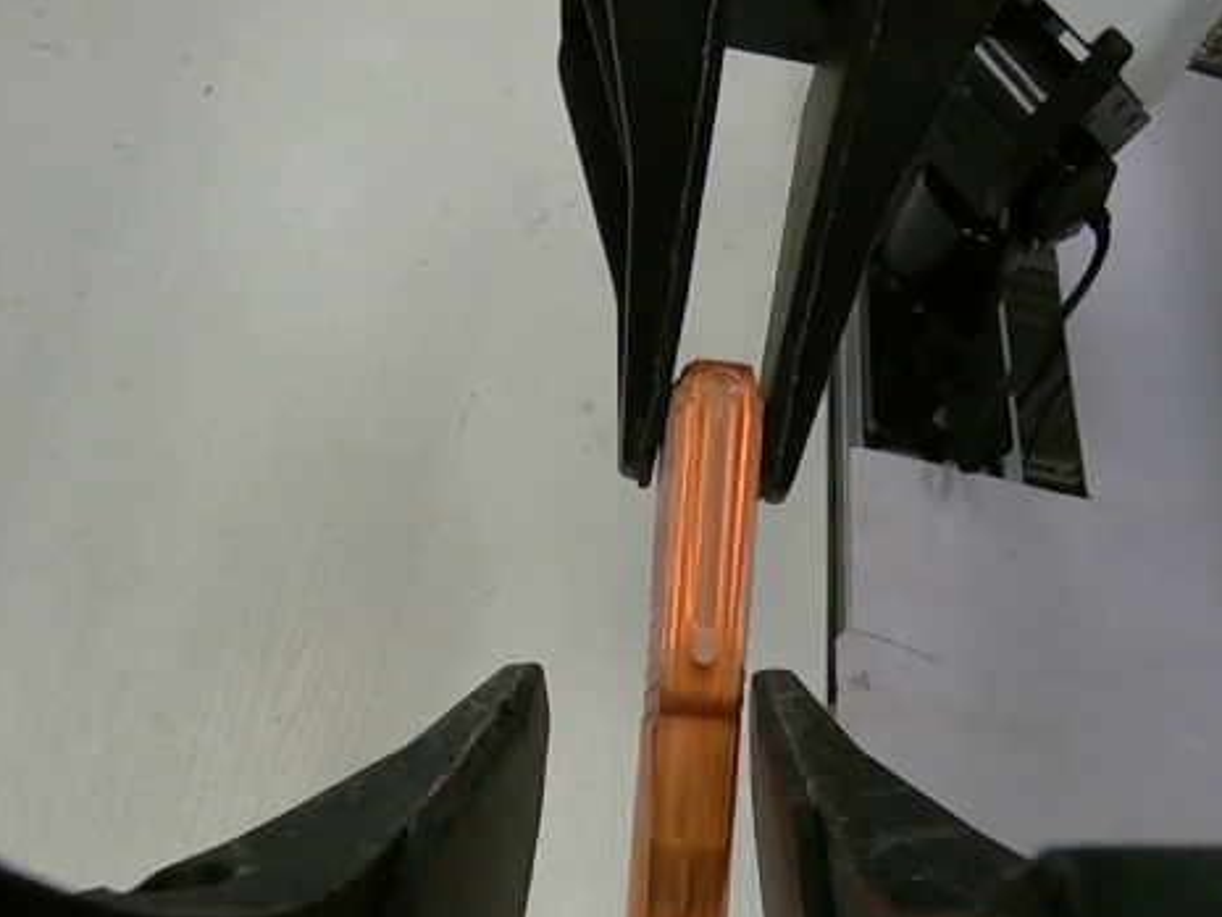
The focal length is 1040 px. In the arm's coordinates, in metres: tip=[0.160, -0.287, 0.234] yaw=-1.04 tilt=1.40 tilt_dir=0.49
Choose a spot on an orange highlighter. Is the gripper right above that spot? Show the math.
Orange highlighter: pixel (710, 458)
Where the gripper would land: (644, 690)
Gap right in the picture ≈ 0.002 m
Gap up in the picture ≈ 0.022 m
Picture right, in the arm's axes = (cos(yaw), sin(yaw)) = (cos(-1.04), sin(-1.04)) = (0.506, -0.862)
Picture up, in the arm's axes = (-sin(yaw), cos(yaw)) = (0.862, 0.506)
Move = gap right × picture right + gap up × picture up = 0.002 × (0.506, -0.862) + 0.022 × (0.862, 0.506) = (0.020, 0.009) m
New position = tip + move = (0.160, -0.287) + (0.020, 0.009) = (0.180, -0.278) m
Distance to move = √(0.020² + 0.009²) = 0.022 m
Lined up (within 0.02 m)? 0.022 ≥ 0.02, so no
